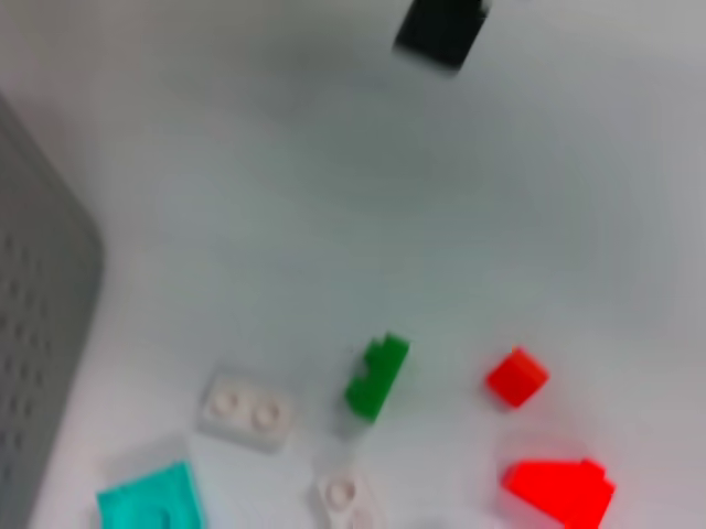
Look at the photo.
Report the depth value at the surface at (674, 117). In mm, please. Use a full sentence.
Relative to the camera, the surface at (674, 117) sits at a depth of 300 mm.
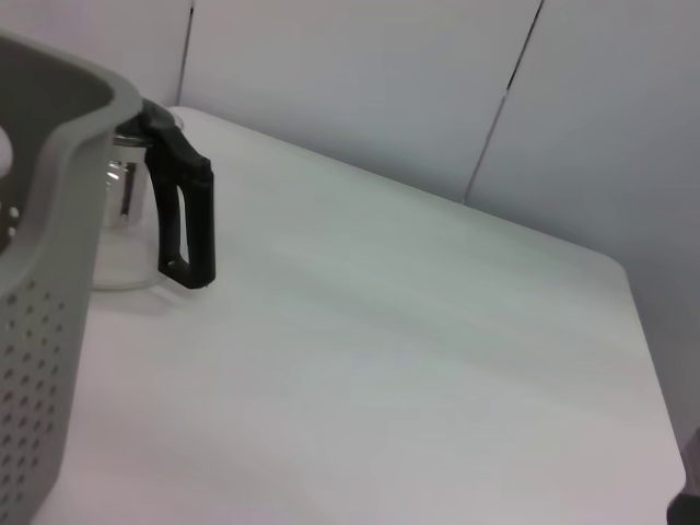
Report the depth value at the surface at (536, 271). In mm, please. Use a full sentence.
Relative to the camera, the surface at (536, 271) sits at a depth of 718 mm.
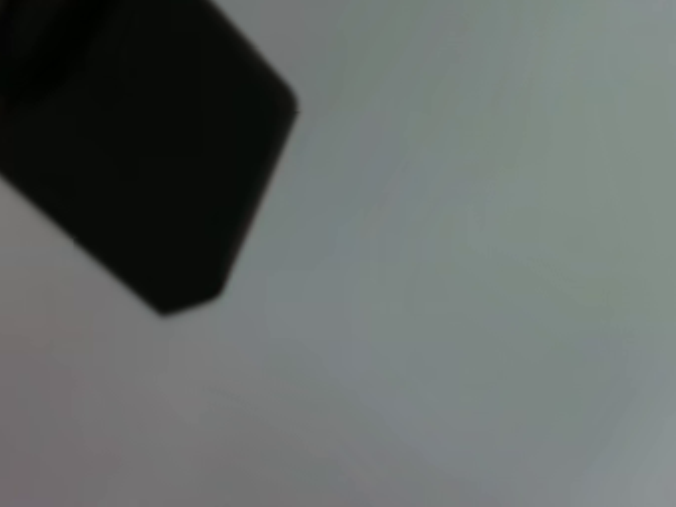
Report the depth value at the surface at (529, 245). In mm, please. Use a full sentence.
Relative to the camera, the surface at (529, 245) sits at a depth of 177 mm.
